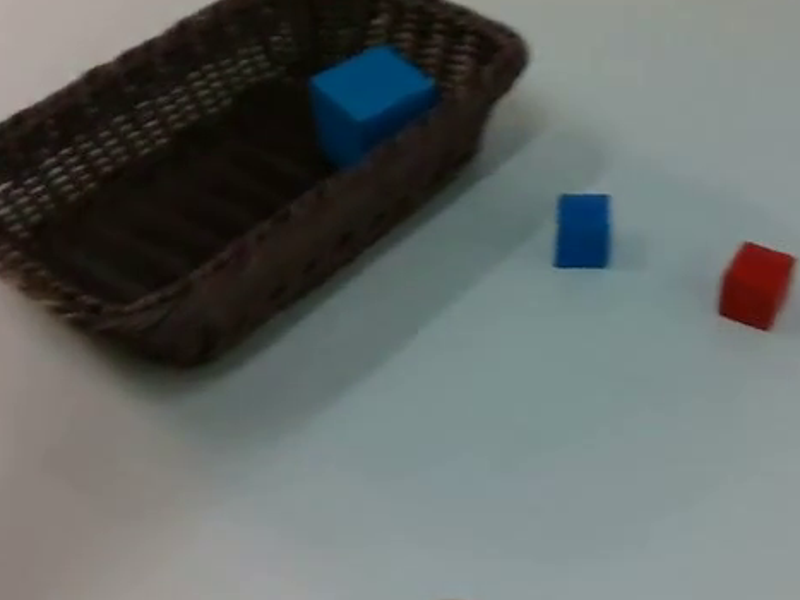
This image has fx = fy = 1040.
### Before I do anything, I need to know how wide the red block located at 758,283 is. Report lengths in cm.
3.3cm

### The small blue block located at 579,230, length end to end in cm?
3.9cm

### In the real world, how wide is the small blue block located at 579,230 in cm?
2.8cm

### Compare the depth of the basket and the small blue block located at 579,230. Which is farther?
the small blue block

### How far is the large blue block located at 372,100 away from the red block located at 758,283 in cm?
22.6cm

